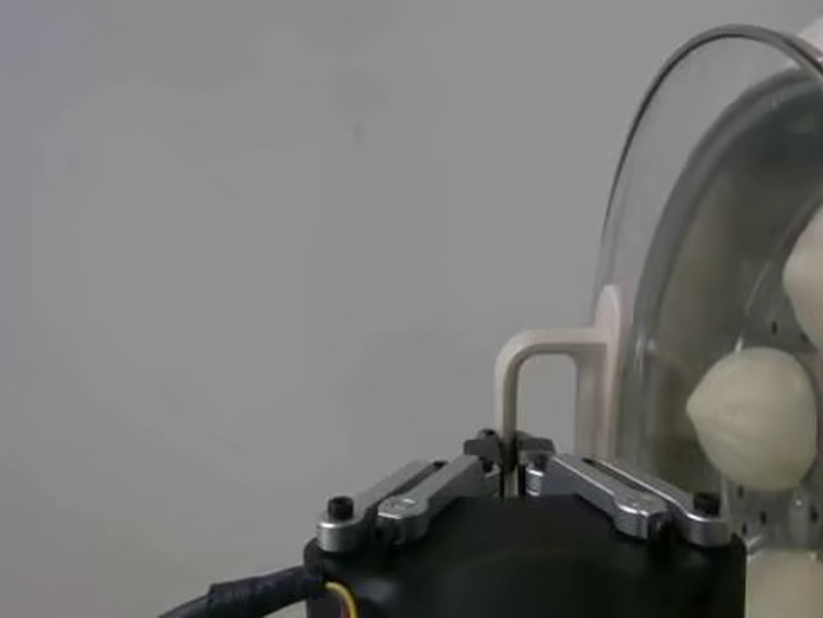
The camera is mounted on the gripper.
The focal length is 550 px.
Determine the physical width of the baozi. [centimeters] Number only. -> 6.0
How much distance separates the camera from the baozi? [centimeters] Number only. -> 27.6
